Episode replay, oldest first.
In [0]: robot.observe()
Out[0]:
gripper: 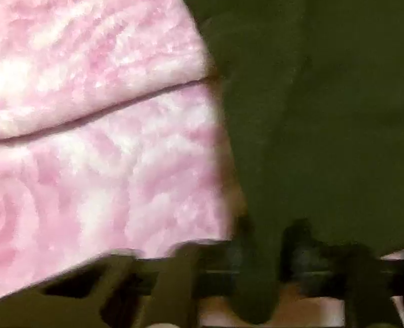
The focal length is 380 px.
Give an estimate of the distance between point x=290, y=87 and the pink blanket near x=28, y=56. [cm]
12.8
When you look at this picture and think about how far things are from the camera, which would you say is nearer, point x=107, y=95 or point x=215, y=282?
point x=215, y=282
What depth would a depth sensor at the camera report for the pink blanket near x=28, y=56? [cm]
16.0
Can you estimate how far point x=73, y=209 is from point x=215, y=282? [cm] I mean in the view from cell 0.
8.1
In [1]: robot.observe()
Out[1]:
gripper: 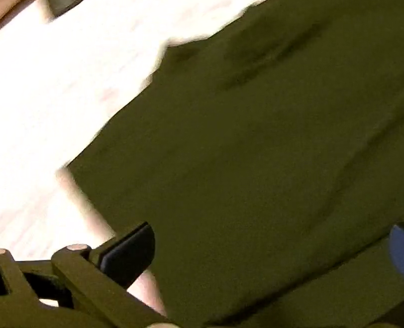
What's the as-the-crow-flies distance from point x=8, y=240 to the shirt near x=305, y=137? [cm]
31.2
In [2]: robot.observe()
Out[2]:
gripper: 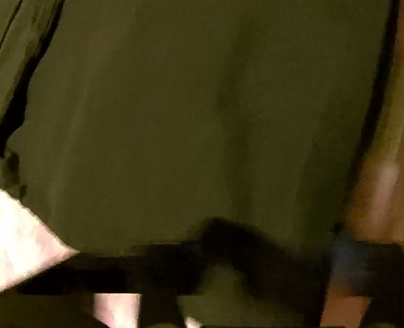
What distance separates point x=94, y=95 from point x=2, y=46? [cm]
25.3
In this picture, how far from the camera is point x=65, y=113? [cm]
27.9
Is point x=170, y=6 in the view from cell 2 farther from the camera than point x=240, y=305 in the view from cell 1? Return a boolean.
False
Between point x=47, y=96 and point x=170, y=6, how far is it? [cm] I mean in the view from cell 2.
15.8
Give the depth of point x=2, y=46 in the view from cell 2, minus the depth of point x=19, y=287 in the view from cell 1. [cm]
32.2
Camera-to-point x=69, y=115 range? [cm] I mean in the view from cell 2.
27.3
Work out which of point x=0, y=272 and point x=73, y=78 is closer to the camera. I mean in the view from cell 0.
point x=0, y=272
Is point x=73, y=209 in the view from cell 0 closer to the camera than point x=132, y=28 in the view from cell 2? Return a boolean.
True
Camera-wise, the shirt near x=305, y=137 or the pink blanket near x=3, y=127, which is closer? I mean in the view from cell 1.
shirt
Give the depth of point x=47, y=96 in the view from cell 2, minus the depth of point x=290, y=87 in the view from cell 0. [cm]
13.8
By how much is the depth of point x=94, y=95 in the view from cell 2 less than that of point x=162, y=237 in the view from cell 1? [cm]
3.8
